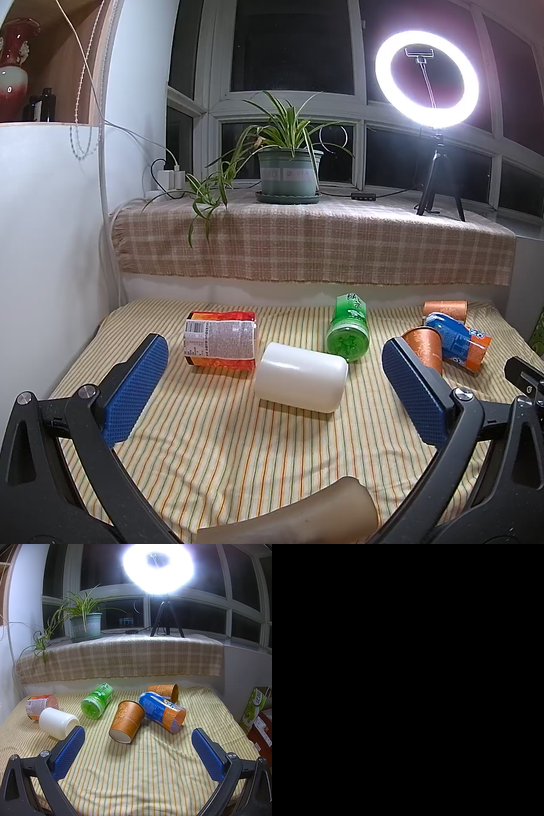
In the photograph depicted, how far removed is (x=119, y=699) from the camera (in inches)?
17.19

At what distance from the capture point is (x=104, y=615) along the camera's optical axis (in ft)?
3.624

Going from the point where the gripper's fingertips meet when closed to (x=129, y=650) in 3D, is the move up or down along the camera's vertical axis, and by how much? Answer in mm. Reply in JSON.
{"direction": "up", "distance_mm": 143}

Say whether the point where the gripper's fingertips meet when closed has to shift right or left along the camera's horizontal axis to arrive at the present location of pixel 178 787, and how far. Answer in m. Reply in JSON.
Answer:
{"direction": "right", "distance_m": 0.074}

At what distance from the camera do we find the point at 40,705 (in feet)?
0.959

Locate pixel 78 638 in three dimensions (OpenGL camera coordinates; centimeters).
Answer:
(-23.6, 17.5, -47.9)

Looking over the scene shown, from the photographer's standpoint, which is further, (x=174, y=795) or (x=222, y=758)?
(x=174, y=795)

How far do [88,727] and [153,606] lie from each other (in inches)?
43.17

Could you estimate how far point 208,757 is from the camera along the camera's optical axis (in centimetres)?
6.8

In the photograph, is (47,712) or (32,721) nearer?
(47,712)

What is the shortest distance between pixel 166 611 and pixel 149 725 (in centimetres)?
43.6

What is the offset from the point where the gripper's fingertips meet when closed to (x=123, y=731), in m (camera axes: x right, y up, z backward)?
(-0.028, -0.056, -0.115)

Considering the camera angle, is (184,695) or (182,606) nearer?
(184,695)

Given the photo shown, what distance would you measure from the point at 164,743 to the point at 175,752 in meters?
0.035

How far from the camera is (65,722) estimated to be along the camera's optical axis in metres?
0.240

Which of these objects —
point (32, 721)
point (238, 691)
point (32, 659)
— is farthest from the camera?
point (238, 691)

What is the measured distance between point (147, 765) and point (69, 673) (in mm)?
415

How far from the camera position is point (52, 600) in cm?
68.1

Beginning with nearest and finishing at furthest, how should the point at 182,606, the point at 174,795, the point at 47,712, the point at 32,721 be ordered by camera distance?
the point at 174,795
the point at 47,712
the point at 32,721
the point at 182,606

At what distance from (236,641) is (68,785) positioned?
5.513 ft

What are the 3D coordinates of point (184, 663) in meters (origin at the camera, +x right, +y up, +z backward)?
(0.174, 0.059, -0.436)

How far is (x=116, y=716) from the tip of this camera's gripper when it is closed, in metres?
0.162

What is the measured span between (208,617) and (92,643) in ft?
3.965

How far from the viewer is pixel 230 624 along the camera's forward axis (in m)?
1.019

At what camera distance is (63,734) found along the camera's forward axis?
0.230 meters

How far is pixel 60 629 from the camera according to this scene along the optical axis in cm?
98.9

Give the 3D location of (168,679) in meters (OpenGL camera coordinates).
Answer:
(0.121, 0.004, -0.466)
